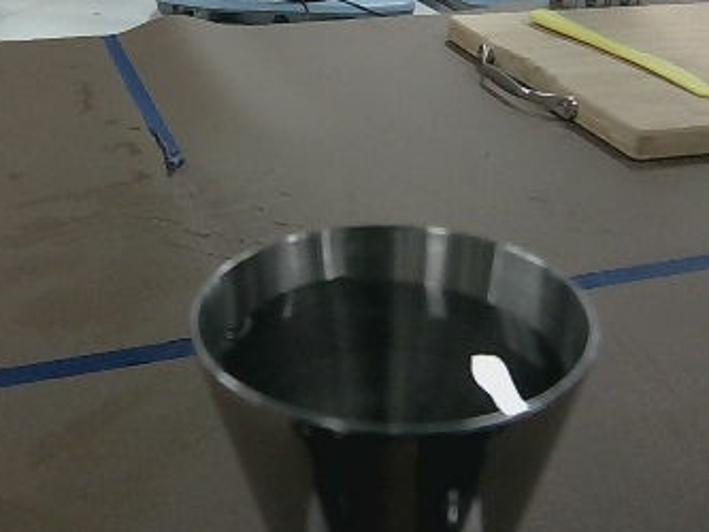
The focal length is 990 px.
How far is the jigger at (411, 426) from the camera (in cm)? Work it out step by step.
True span ≈ 5.6 cm
Endpoints: (224, 426), (561, 426)
Span in the image = 561 - 224 = 337 px
Distance from the camera = focal length * true span / span in the image = 990 * 5.6 / 337 = 16.5 cm
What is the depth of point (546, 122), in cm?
57.1
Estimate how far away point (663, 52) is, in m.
0.645
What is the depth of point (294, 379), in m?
0.193
